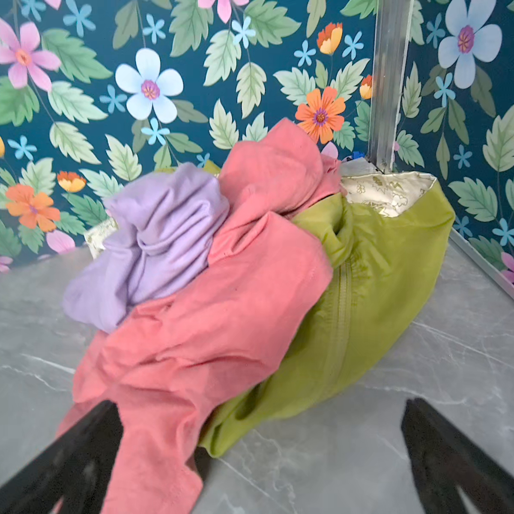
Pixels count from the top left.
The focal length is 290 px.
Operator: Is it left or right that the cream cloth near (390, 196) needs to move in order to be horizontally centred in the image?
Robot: left
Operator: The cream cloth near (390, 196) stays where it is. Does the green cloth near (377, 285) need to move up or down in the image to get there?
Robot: up
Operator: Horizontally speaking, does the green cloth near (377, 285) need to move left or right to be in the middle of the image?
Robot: left
